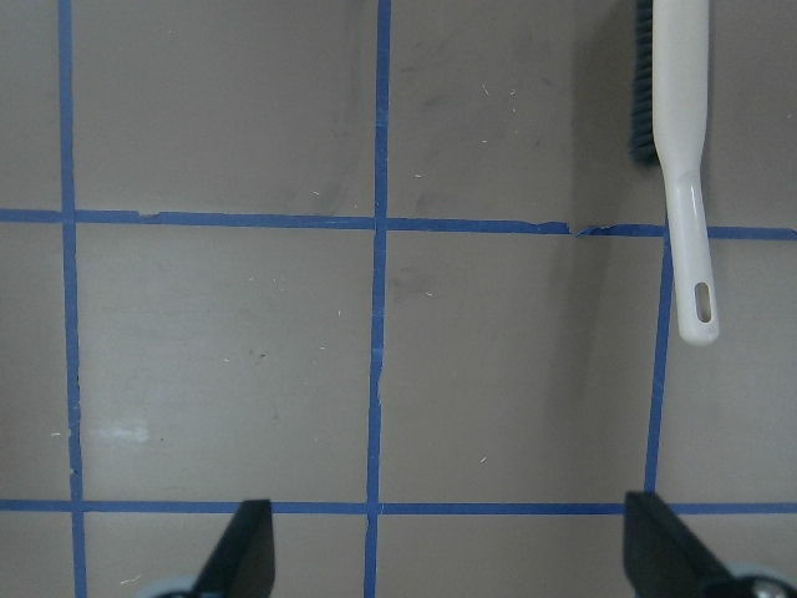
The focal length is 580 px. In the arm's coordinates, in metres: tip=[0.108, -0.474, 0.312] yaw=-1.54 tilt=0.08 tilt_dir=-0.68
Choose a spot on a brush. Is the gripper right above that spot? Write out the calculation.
Brush: pixel (670, 81)
Going straight down, the gripper lands at: (399, 354)
Error right in the picture ≈ 0.193 m
Error up in the picture ≈ 0.197 m
Picture right, in the arm's axes = (cos(yaw), sin(yaw)) = (cos(-1.54), sin(-1.54)) = (0.031, -1.000)
Picture up, in the arm's axes = (-sin(yaw), cos(yaw)) = (1.000, 0.031)
Move = error right · picture right + error up · picture up = 0.193 · (0.031, -1.000) + 0.197 · (1.000, 0.031) = (0.203, -0.187) m
Goal = tip + move = (0.108, -0.474) + (0.203, -0.187) = (0.311, -0.661) m
Distance to move = √(0.203² + (-0.187)²) = 0.276 m
Lined up (within 0.02 m)? 0.276 ≥ 0.02, so no
